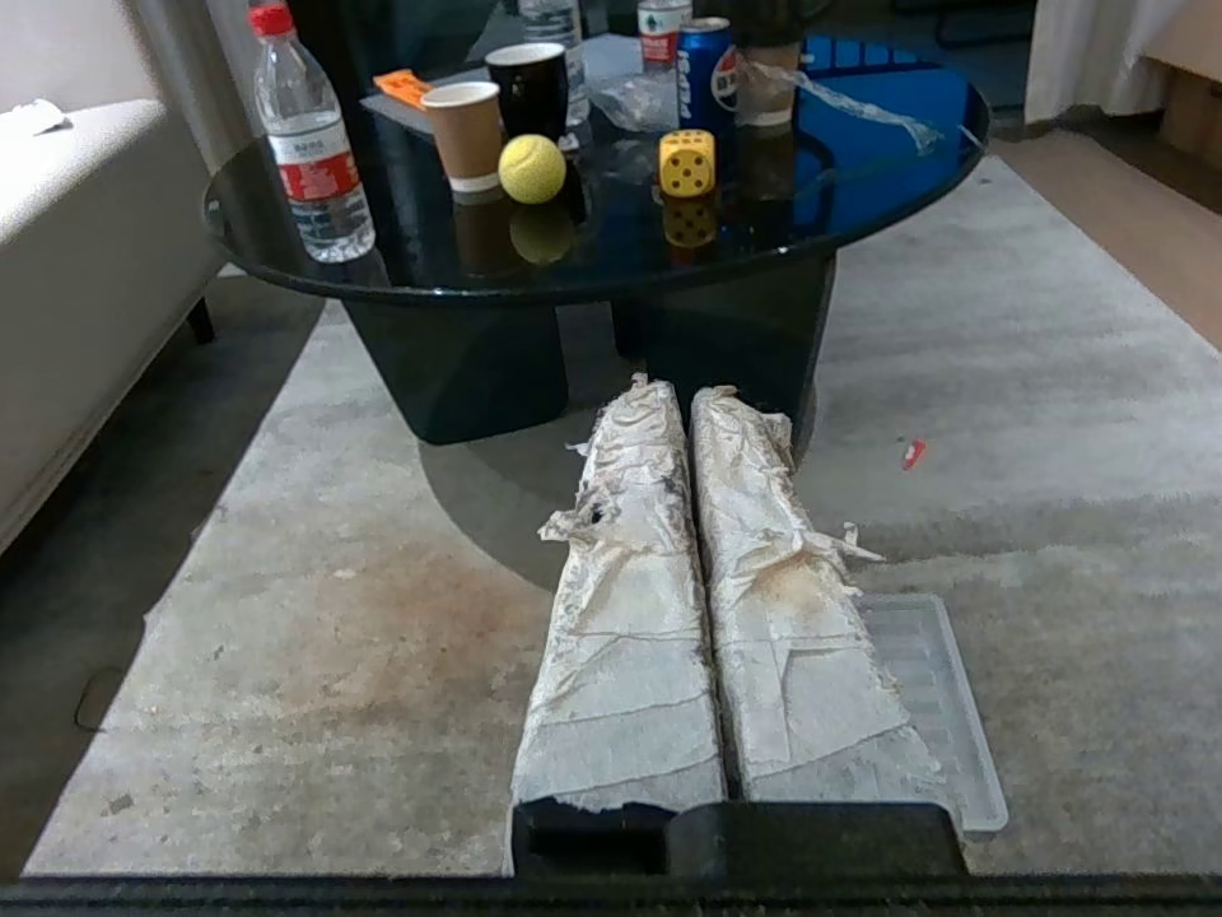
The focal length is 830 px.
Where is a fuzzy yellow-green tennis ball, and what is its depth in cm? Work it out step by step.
Location: (533, 161)
Edge pixels: (532, 135), (532, 203)
Span in the image = 203 - 135 = 68 px
Actual span ≈ 6.2 cm
Depth = focal length * actual span / span in the image = 830 * 6.2 / 68 = 75.7 cm
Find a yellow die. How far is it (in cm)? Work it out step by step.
Location: (686, 144)
Edge pixels: (687, 130), (687, 196)
Span in the image = 196 - 130 = 66 px
Actual span ≈ 6.0 cm
Depth = focal length * actual span / span in the image = 830 * 6.0 / 66 = 75.5 cm
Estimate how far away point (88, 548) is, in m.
1.154
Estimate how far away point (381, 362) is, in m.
1.144
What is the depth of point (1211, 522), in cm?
97.6
